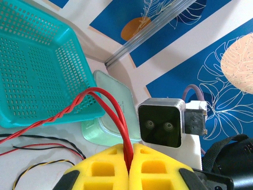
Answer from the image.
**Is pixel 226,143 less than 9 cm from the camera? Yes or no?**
no

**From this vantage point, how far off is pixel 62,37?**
54.0 cm

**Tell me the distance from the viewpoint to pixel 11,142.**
32.3 cm

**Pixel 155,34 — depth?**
78.6 cm

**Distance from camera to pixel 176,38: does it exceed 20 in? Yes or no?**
yes

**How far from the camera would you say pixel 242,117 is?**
58.6 cm

